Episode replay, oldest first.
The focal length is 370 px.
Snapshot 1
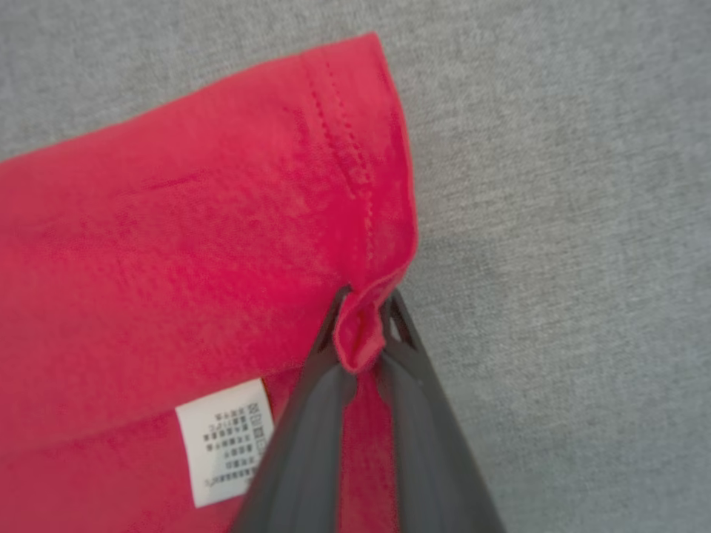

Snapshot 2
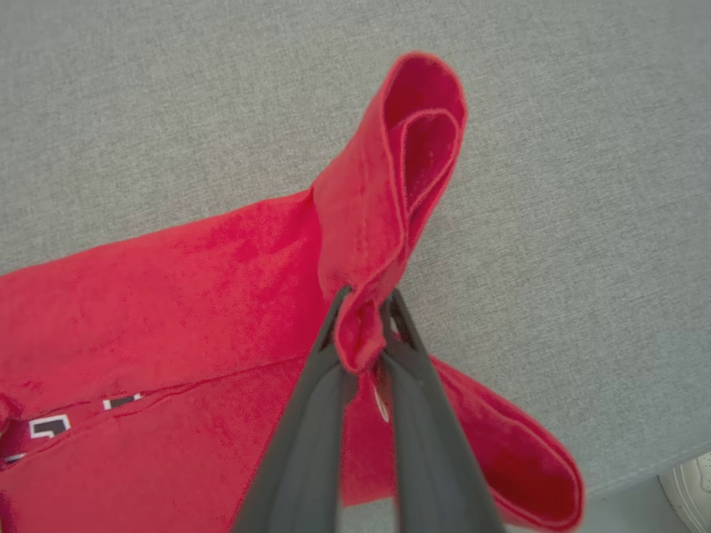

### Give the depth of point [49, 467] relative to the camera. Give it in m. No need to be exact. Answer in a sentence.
Point [49, 467] is at a depth of 0.16 m.

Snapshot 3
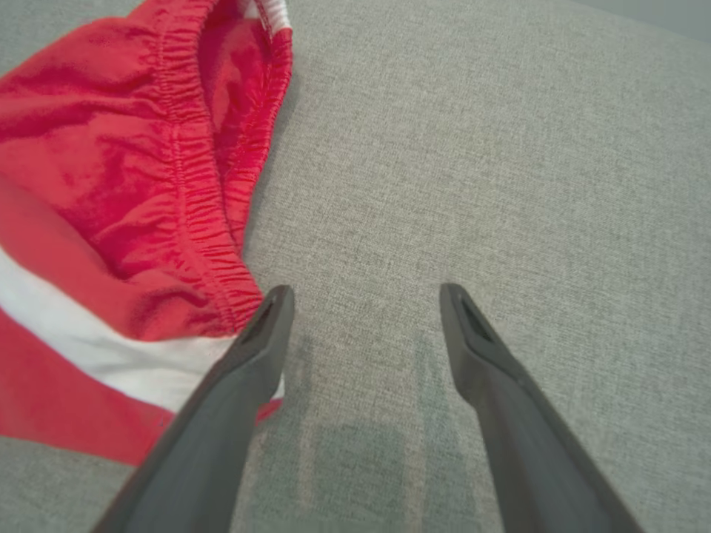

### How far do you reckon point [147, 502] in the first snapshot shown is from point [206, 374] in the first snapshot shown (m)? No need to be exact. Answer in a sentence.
A straight line from point [147, 502] in the first snapshot shown to point [206, 374] in the first snapshot shown would be 0.04 m long.

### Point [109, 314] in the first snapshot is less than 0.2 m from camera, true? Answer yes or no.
Yes.

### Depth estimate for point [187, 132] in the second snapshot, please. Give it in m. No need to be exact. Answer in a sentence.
In camera coordinates, point [187, 132] in the second snapshot has a depth of 0.19 m.

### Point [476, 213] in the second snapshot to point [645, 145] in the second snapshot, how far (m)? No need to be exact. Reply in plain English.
Straight-line distance, point [476, 213] in the second snapshot to point [645, 145] in the second snapshot: 0.10 m.

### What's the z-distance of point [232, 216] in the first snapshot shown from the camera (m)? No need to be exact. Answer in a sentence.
From where the picture was taken, point [232, 216] in the first snapshot shown is about 0.10 m away.

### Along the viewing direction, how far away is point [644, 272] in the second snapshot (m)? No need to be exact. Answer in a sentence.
Point [644, 272] in the second snapshot appears at a camera distance of 0.19 m.

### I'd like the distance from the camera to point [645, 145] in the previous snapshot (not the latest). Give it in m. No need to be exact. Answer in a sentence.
Measured from the camera, point [645, 145] in the previous snapshot (not the latest) is 0.20 m away.

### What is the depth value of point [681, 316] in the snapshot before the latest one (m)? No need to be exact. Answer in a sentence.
From where the picture was taken, point [681, 316] in the snapshot before the latest one is about 0.18 m away.

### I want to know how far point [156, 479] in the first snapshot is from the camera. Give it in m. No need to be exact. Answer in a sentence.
The distance from the camera to point [156, 479] in the first snapshot is 0.10 m.

